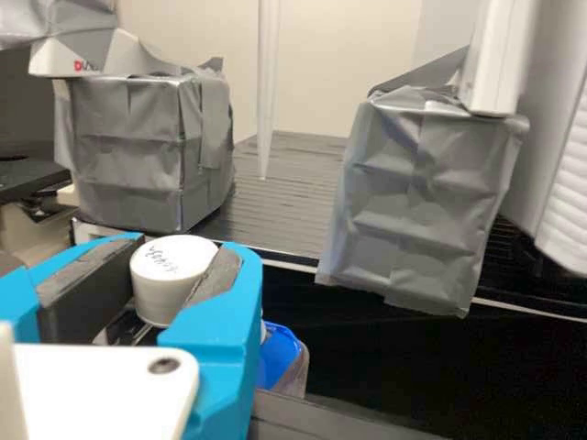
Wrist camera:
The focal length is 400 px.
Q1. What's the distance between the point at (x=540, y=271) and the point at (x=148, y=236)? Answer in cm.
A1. Estimated: 27.1 cm.

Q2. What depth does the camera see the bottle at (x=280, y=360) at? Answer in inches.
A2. Somewhere near 8.8 in.

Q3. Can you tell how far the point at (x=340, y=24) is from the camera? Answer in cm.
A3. It's 75.9 cm away.

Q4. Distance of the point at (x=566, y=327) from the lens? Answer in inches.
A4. It's roughly 12.0 in from the lens.

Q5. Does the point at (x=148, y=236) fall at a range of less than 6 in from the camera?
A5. No

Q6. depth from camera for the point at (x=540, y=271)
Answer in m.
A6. About 0.234 m.

